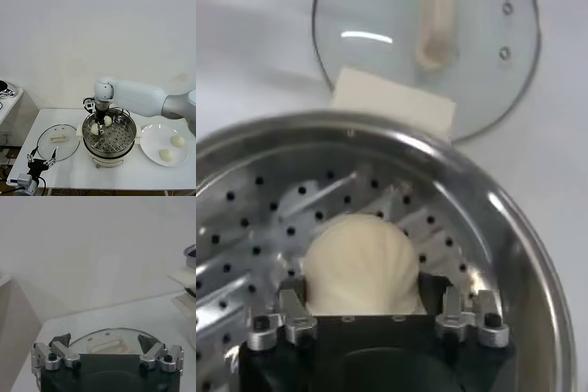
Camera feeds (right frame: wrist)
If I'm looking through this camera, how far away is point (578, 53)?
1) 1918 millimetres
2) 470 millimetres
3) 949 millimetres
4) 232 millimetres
2)
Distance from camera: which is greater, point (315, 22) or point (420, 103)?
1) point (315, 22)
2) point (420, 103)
1)
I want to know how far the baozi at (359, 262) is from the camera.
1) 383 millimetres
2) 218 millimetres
2)
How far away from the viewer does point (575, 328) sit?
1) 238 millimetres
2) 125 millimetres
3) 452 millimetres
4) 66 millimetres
3)
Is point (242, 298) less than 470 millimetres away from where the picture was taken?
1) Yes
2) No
1)
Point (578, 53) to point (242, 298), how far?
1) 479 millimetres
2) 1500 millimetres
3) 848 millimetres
1)
